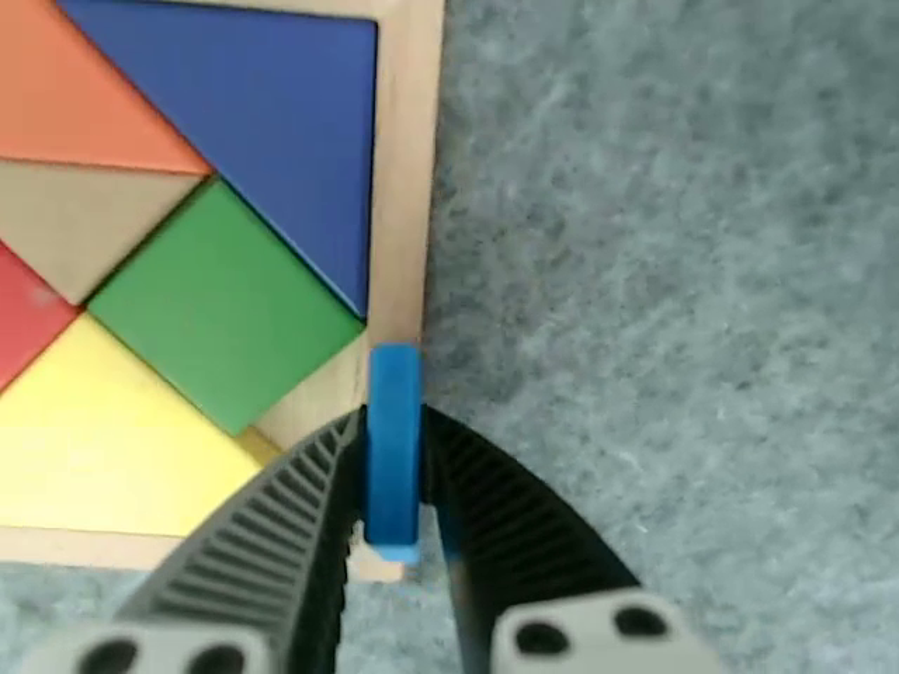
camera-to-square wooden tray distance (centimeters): 11
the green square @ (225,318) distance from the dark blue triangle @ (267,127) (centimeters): 3
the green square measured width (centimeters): 4
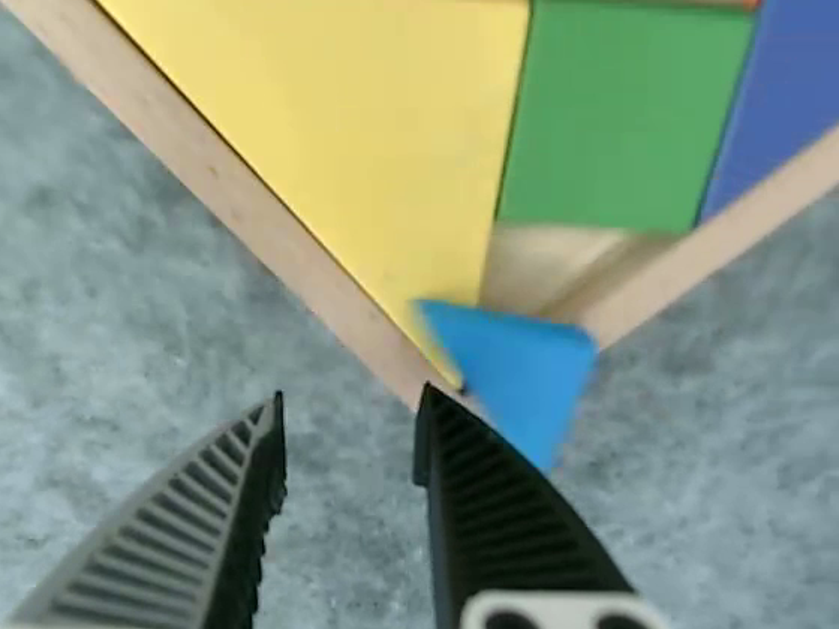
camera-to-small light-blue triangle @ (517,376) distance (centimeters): 12
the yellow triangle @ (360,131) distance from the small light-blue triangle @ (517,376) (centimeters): 5
